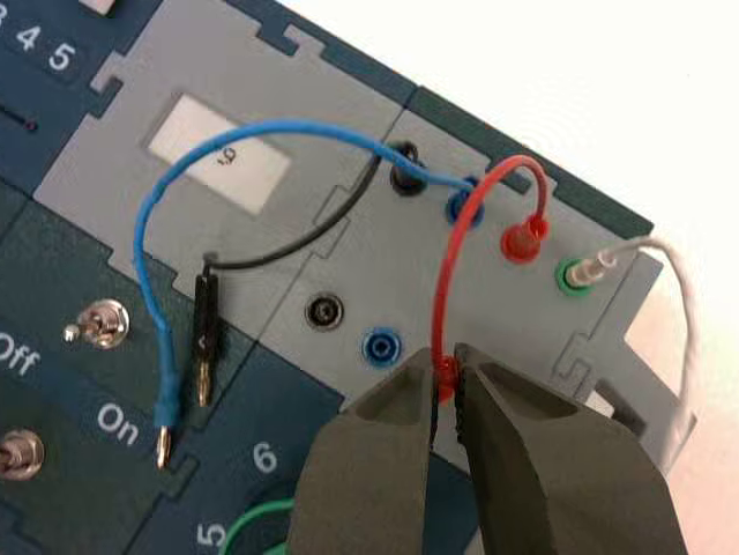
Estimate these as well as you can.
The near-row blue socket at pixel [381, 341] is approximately 1.4 centimetres in width.
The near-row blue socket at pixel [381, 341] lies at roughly 17.3 centimetres from the camera.
